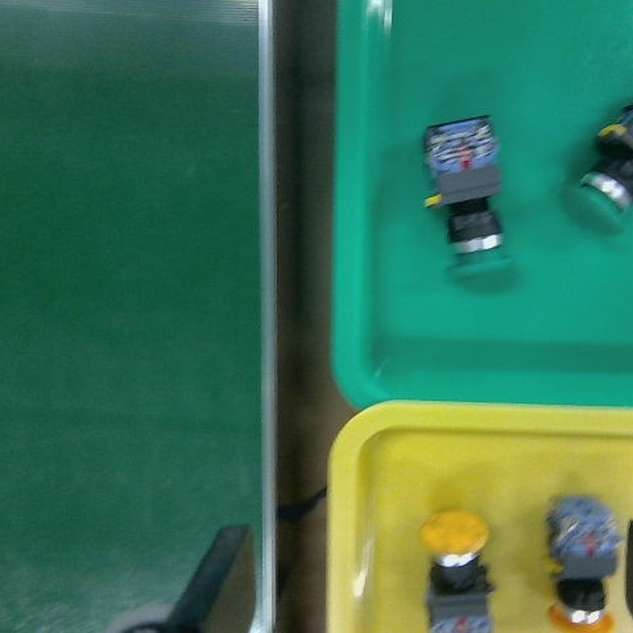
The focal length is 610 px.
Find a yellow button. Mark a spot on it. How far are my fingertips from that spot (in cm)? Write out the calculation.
Where the fingertips would meet: at (438, 541), depth: about 16.0 cm
Yellow button: at (455, 533), depth: about 34.7 cm
Forward = object depth - fingertip depth = 34.7 - 16.0 = 18.7 cm
Right of the fingertips: about 2.3 cm
Down from the fingertips: about 6.6 cm
Straight-line distance = sqrt(forward^2 + right^2 + down^2) = sqrt(18.7^2 + 2.3^2 + 6.6^2) = 20.0 cm
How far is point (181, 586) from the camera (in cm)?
29.3
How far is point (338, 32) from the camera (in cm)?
28.9
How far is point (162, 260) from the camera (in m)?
0.265
